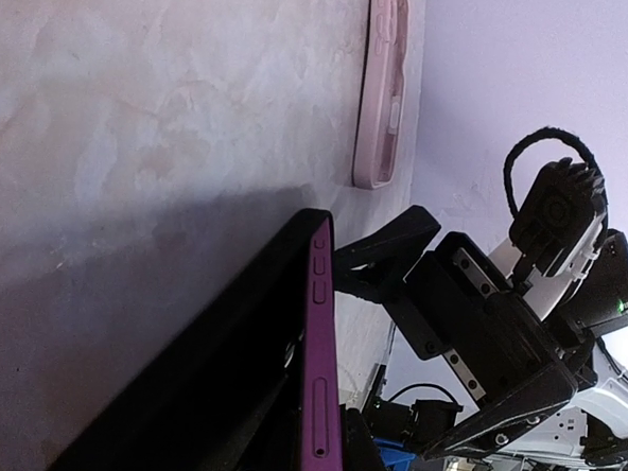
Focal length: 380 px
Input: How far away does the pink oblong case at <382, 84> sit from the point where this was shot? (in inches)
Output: around 7.9 inches
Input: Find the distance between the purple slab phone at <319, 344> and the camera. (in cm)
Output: around 8.3 centimetres
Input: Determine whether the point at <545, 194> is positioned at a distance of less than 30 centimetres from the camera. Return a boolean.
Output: true
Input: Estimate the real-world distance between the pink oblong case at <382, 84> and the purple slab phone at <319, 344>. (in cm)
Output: around 16.6 centimetres
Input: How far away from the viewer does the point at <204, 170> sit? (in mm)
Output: around 89 millimetres
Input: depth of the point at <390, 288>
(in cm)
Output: around 22.6 centimetres
